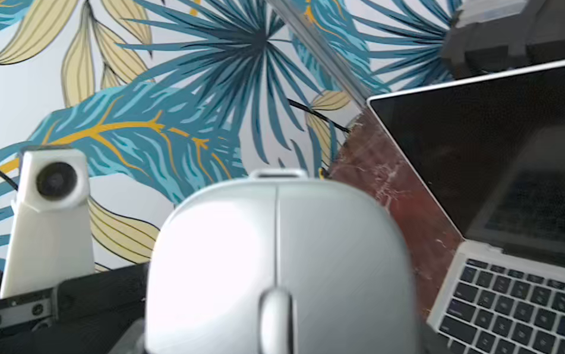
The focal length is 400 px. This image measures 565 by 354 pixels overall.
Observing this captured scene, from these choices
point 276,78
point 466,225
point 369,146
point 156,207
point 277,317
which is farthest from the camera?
point 276,78

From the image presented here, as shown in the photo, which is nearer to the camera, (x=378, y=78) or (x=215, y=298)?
(x=215, y=298)

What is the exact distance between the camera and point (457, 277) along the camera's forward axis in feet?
1.53

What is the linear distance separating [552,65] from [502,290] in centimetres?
24.5

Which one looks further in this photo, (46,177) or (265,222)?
(46,177)

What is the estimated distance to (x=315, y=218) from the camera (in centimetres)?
7.9

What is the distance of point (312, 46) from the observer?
2.881 ft

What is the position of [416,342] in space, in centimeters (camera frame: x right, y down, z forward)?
(2.5, 2.8, 8.0)

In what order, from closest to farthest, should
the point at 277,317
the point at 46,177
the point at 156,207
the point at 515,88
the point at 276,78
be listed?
the point at 277,317
the point at 46,177
the point at 515,88
the point at 156,207
the point at 276,78

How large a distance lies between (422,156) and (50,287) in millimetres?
337

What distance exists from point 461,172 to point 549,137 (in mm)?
106

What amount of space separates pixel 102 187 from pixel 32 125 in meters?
0.14

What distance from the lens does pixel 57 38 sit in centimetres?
64.6

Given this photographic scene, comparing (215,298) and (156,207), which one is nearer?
(215,298)

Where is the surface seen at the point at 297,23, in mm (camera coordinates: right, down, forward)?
(34, -320, 854)

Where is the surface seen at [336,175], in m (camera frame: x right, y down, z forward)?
(0.108, -0.008, 0.809)

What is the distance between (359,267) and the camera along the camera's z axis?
0.08 metres

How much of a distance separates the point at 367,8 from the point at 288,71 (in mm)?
221

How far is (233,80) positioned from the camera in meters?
0.80

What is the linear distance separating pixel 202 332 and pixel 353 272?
3.0 cm

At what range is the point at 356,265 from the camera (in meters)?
0.08

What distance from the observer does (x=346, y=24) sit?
79.6cm

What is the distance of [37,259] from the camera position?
239mm
